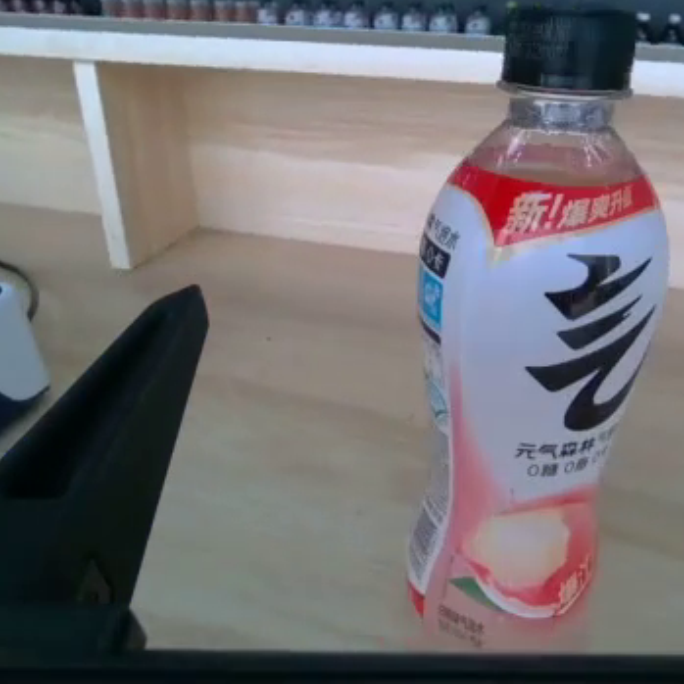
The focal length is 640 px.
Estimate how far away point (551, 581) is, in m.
0.184
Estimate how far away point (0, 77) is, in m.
0.549
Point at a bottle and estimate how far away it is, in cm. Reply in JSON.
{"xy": [543, 244], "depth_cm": 13.9}
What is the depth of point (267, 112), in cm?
49.5
